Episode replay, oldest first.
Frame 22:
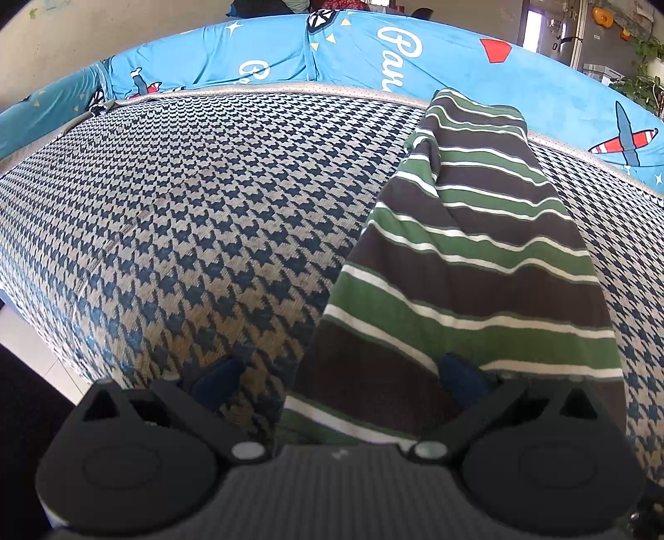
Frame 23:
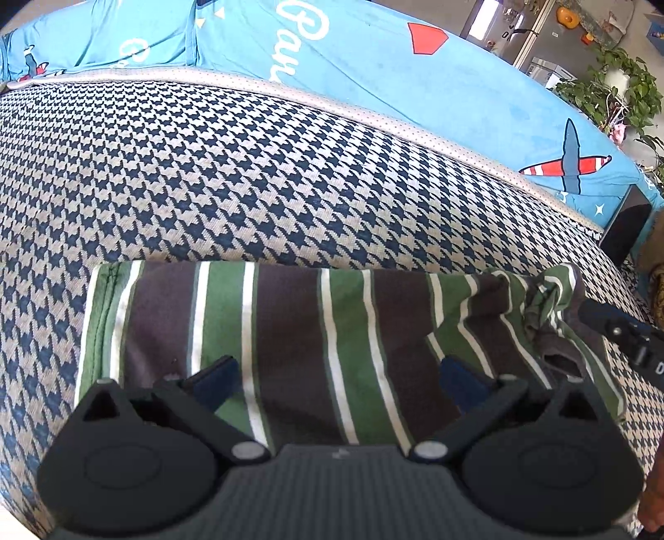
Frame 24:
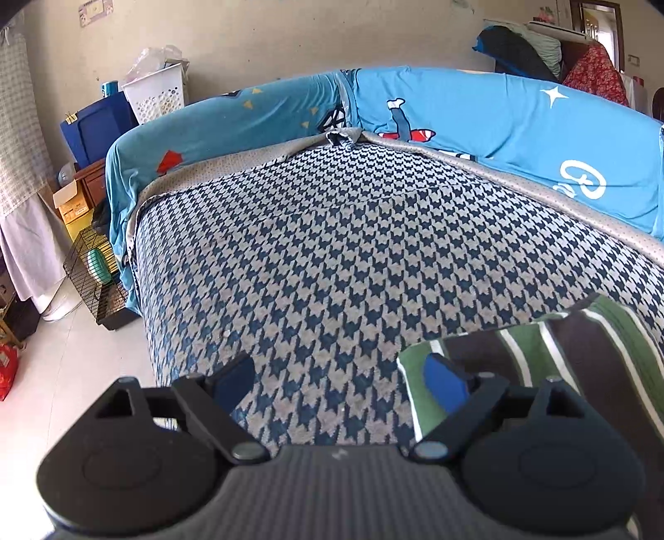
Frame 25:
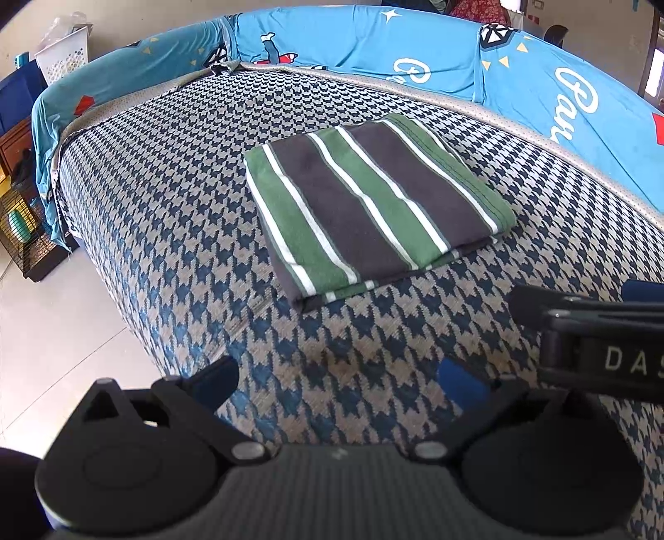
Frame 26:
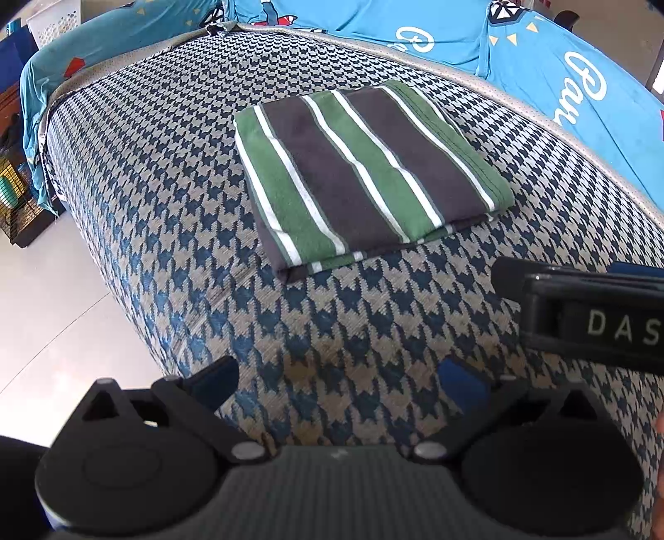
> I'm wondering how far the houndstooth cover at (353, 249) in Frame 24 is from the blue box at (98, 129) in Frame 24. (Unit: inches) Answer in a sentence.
The segment joining the blue box at (98, 129) in Frame 24 and the houndstooth cover at (353, 249) in Frame 24 has a length of 41.7 inches.
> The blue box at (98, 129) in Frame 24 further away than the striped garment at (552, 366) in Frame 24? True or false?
True
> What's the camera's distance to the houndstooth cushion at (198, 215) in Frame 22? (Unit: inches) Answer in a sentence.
By my estimate, the houndstooth cushion at (198, 215) in Frame 22 is 9.0 inches from the camera.
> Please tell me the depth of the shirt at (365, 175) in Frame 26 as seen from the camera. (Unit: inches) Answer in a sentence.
Along the camera's viewing axis, the shirt at (365, 175) in Frame 26 is 8.8 inches out.
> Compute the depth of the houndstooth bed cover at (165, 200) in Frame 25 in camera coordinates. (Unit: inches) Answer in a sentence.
In camera coordinates, the houndstooth bed cover at (165, 200) in Frame 25 has a depth of 11.4 inches.
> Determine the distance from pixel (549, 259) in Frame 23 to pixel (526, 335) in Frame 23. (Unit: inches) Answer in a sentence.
Going straight from pixel (549, 259) in Frame 23 to pixel (526, 335) in Frame 23 covers 5.8 inches.
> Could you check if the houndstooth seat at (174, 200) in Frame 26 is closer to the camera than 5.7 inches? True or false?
False
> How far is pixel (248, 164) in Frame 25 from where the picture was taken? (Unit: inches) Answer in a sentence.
The estimated depth of pixel (248, 164) in Frame 25 from the camera is 11.3 inches.
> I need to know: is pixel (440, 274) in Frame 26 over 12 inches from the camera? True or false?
False
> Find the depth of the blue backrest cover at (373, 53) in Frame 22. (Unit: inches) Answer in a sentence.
The camera's distance to the blue backrest cover at (373, 53) in Frame 22 comes out to 17.1 inches.
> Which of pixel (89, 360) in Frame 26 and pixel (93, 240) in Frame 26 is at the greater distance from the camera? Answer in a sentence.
Of the pair pixel (89, 360) in Frame 26 and pixel (93, 240) in Frame 26, the one farther out is pixel (89, 360) in Frame 26.
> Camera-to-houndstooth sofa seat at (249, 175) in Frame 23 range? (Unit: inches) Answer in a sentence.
From the lens, the houndstooth sofa seat at (249, 175) in Frame 23 is about 9.9 inches away.
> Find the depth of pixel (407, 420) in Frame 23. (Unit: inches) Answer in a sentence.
The camera sees pixel (407, 420) in Frame 23 at a depth of 6.3 inches.
